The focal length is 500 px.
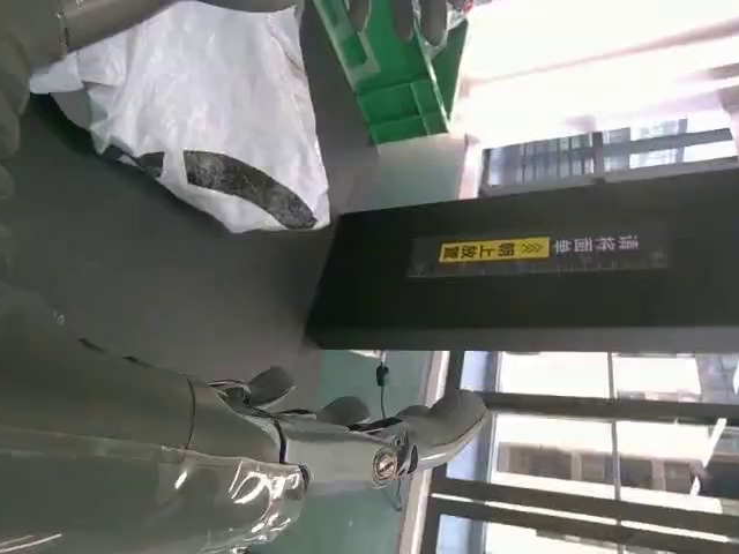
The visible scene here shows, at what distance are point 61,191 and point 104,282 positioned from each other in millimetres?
52

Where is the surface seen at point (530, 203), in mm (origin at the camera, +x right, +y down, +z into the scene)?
(141, -64, 443)

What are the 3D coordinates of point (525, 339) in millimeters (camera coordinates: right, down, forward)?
(120, 48, 386)

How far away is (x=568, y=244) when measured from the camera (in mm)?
405

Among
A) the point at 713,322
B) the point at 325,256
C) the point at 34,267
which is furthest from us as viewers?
the point at 325,256

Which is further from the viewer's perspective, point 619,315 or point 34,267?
point 619,315

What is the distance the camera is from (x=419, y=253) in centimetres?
45.6

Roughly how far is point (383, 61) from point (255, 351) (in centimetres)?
34.9

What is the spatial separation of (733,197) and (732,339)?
112mm

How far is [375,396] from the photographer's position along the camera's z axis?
64.5 centimetres

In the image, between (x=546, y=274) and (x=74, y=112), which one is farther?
(x=546, y=274)

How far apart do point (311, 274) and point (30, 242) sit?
271 millimetres

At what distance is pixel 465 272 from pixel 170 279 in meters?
0.237

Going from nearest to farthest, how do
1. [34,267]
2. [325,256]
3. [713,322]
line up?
[34,267] → [713,322] → [325,256]

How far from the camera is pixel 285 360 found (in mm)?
440

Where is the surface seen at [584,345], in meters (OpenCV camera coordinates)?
(0.161, 0.051, 0.377)

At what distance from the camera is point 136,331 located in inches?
11.18

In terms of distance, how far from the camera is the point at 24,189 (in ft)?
0.731

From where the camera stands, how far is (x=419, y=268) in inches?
17.55

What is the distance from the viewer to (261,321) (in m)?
0.402

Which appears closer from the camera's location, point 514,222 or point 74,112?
point 74,112

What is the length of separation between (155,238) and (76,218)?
53 mm

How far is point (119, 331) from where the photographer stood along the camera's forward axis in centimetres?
27.3
